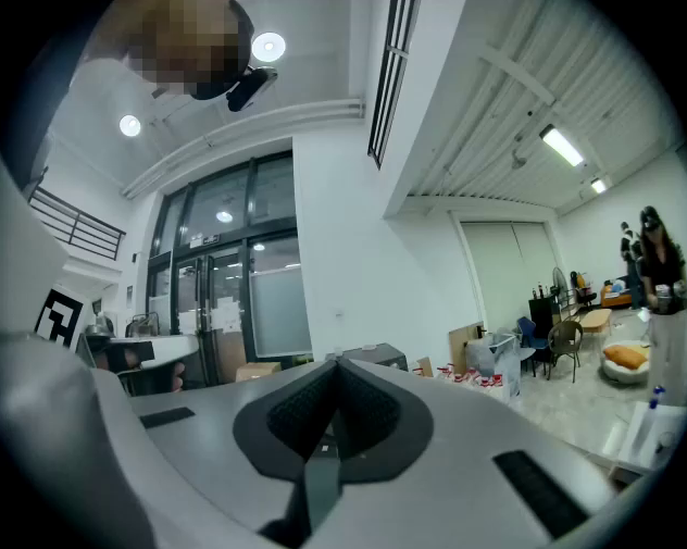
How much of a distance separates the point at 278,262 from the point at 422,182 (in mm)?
2191

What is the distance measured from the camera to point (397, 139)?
47.13 inches

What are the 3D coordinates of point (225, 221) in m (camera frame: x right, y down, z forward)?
(-1.989, -0.915, 2.353)

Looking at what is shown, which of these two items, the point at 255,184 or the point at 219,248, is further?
the point at 255,184

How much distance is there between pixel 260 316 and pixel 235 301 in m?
0.45

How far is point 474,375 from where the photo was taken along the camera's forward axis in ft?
3.97

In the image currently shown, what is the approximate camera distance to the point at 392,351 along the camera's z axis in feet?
3.72

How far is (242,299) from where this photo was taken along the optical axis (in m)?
2.06

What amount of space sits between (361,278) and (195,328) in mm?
2618

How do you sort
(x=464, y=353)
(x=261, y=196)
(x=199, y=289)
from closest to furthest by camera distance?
1. (x=464, y=353)
2. (x=199, y=289)
3. (x=261, y=196)

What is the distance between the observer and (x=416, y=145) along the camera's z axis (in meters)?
1.02

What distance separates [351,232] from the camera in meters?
2.01

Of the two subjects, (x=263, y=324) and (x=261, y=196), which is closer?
(x=263, y=324)

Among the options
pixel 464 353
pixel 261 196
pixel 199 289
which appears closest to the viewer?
pixel 464 353

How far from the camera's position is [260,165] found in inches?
105.02

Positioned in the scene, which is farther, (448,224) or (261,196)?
(261,196)

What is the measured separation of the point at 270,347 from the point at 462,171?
3353 millimetres

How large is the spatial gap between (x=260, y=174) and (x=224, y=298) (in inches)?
90.88

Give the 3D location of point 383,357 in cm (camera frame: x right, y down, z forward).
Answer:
(27.9, 57.7, 105.7)

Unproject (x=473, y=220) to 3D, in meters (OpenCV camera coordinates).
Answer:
(2.159, -0.915, 2.260)

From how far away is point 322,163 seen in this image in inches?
88.48

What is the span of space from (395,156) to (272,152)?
2.58m

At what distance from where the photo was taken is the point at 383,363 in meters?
0.96
